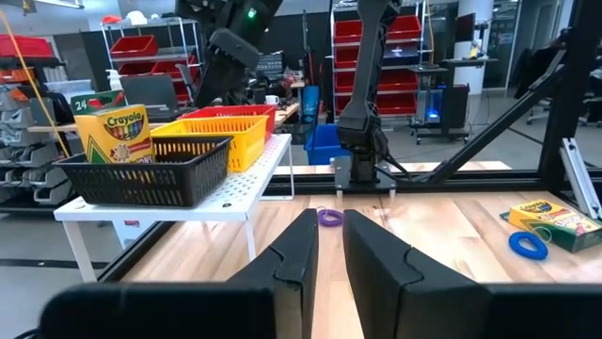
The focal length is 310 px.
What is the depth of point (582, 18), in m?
0.48
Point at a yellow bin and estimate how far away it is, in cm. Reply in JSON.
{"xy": [251, 139], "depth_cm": 40.7}
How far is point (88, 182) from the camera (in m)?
0.31
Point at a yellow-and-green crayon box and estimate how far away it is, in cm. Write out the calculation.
Position in the image: (114, 130)
Edges: (83, 143), (149, 132)
Span in pixels = √((149 - 83)² + (143 - 132)²) = 67 px
True span ≈ 7.2 cm
Depth = focal length · true span / span in pixels = 310 · 7.2 / 67 = 33.3 cm
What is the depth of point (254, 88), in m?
2.07
